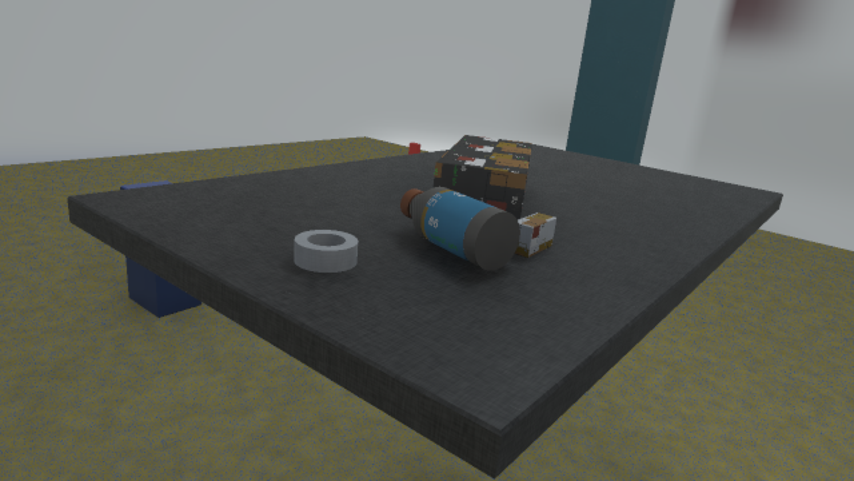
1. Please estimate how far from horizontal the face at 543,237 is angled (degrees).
90°
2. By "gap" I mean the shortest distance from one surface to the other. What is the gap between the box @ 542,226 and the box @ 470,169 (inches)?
1.2 inches
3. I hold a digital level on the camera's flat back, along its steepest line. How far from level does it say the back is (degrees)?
71°
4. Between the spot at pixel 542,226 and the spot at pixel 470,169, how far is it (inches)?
4.3 inches
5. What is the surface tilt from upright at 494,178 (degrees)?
0°
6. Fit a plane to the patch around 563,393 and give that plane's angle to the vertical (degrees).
1°
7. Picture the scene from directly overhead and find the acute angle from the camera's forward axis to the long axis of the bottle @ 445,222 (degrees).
39°
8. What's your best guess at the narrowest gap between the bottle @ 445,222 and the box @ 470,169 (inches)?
1.3 inches
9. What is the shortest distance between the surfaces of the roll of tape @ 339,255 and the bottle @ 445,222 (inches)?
2.8 inches
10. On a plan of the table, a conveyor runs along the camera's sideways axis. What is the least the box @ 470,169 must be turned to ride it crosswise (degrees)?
9°
